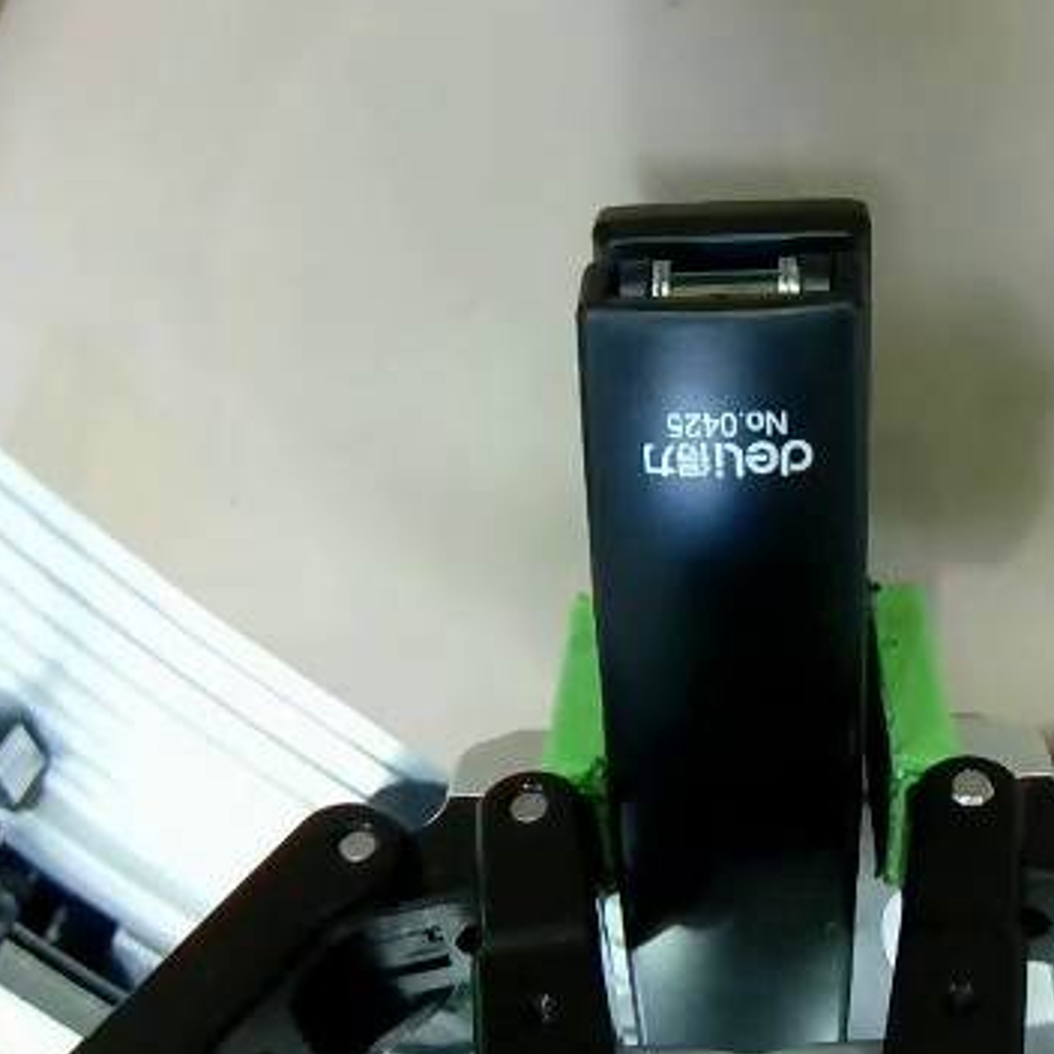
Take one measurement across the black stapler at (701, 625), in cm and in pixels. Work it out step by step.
True size ~ 2.7 cm
Endpoints: (598, 629), (870, 621)
Size in pixels = sqrt((870 - 598)**2 + (629 - 621)**2) = 272 px
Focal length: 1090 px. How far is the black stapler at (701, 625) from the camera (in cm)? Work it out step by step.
Depth = focal length * true size / size in pixels = 1090 * 2.7 / 272 = 10.8 cm
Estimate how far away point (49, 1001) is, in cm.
50.9
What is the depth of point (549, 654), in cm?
20.0
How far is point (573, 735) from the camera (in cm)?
12.0
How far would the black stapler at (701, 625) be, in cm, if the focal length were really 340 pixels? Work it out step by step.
Depth = focal length * true size / size in pixels = 340 * 2.7 / 272 = 3.4 cm
